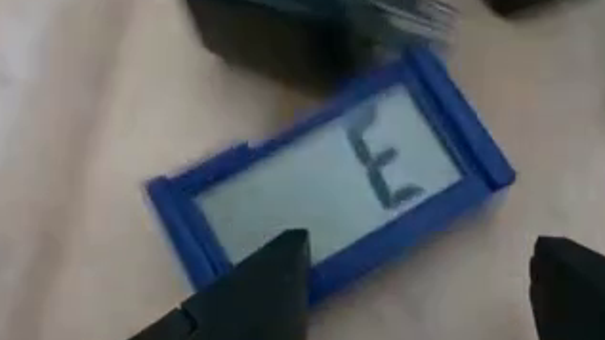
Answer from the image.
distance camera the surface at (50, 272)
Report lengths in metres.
Approx. 0.116 m.

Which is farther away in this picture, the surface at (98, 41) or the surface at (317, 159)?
The surface at (98, 41).

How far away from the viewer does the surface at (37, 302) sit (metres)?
Approx. 0.114 m.

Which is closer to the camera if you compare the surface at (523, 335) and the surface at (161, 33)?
The surface at (523, 335).

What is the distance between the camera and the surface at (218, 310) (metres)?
Approx. 0.075 m.

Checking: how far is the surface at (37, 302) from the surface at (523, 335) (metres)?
Approx. 0.086 m.

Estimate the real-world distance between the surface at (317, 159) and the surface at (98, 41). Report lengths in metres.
Approx. 0.056 m.

